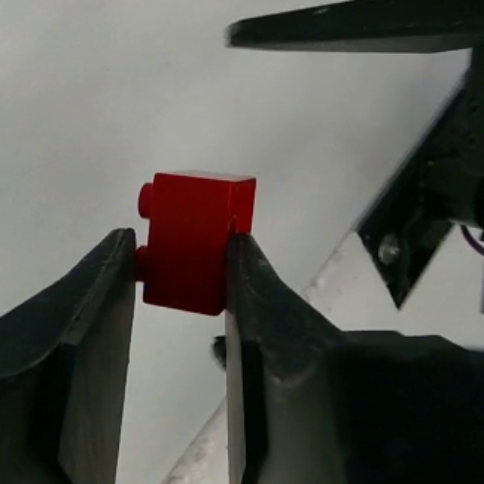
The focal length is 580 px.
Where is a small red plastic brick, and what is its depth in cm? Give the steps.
Location: (194, 210)
Endpoints: (186, 309), (199, 173)
Size in the image = √((199 − 186)² + (309 − 173)²) = 137 px
True size ≈ 3.2 cm
Distance = focal length × true size / size in the image = 580 × 3.2 / 137 = 13.5 cm
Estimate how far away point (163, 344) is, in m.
0.38
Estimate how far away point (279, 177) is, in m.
0.42
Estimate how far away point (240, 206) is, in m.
0.14
